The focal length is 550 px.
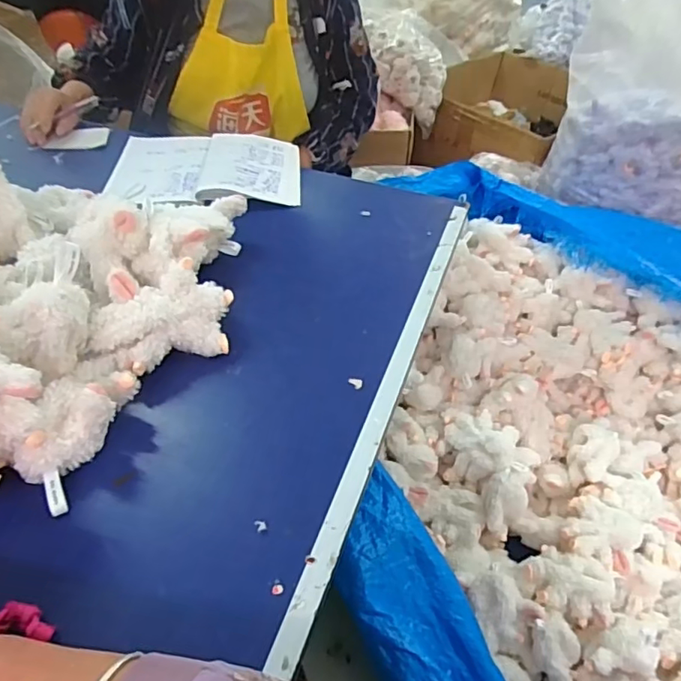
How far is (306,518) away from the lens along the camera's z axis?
1.397ft

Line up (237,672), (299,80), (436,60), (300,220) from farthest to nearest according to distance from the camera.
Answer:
(436,60) → (299,80) → (300,220) → (237,672)

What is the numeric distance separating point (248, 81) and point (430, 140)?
0.903 metres

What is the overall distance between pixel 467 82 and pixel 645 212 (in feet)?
3.153

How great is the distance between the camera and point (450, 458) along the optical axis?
1.011 metres

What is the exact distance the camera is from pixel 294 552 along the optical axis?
407 mm

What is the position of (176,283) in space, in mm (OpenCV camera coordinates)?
(-154, -53, 515)

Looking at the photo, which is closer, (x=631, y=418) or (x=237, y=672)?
(x=237, y=672)

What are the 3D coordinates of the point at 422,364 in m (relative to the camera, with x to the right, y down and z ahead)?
(0.162, 0.046, 1.075)

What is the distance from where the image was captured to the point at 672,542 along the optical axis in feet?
2.889

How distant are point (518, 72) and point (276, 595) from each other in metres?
2.003

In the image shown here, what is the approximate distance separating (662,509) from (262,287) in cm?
75.1

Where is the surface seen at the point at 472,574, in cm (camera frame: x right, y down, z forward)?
(20.2, 35.6, 83.4)

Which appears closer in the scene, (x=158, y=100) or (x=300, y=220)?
(x=300, y=220)

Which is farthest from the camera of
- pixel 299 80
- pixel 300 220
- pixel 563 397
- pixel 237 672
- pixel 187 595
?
pixel 563 397

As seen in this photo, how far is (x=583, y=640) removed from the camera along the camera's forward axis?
0.785 meters

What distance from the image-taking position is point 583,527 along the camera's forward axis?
0.848 meters

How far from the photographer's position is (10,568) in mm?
389

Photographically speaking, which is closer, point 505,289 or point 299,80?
point 299,80

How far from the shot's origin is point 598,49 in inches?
45.95

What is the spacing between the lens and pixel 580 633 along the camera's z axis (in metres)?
0.796

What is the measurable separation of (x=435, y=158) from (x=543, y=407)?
0.984m

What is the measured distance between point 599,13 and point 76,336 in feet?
3.944
